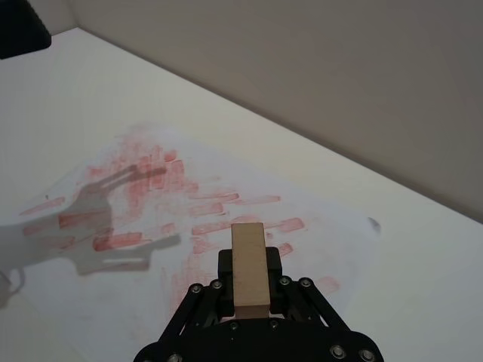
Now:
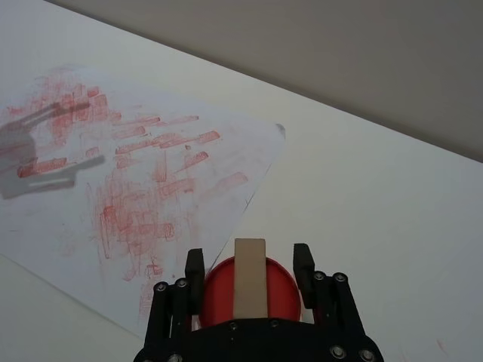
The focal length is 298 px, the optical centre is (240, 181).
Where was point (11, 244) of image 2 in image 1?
[82, 335]
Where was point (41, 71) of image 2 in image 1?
[122, 128]
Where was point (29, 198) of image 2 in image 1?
[102, 278]
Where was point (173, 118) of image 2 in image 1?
[252, 196]
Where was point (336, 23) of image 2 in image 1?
[456, 120]
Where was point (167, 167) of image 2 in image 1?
hidden
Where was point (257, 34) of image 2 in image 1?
[352, 114]
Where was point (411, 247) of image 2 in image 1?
out of view
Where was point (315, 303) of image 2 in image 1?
on the gripper
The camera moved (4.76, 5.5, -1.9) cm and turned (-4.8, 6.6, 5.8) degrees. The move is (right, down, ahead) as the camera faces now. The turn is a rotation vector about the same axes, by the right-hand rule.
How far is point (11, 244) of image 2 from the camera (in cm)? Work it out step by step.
Same point in image 1: (82, 335)
Lens distortion: small
Corrected for the turn = (82, 335) rotated by (4.8, -6.6, -5.8) degrees = (59, 331)
Disparity in y = 331 - 244 = 87 px
Pixels from centre = 331 - 181 = 150 px
Depth = (focal length × move down - pixels from centre × move ahead) / disparity = (298 × 5.5 - 150 × (-1.9)) / 87 = (1639 - (-285)) / 87 = 1924 / 87 = 22.1 cm
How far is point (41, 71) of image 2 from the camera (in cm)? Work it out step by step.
Same point in image 1: (122, 128)
Lens distortion: small
Corrected for the turn = (122, 128) rotated by (4.8, -6.6, -5.8) degrees = (71, 113)
Disparity in y = 113 - 71 = 42 px
Pixels from centre = 113 - 181 = -68 px
Depth = (focal length × move down - pixels from centre × move ahead) / disparity = (298 × 5.5 - (-68) × (-1.9)) / 42 = (1639 - 129.2) / 42 = 1509.8 / 42 = 35.9 cm
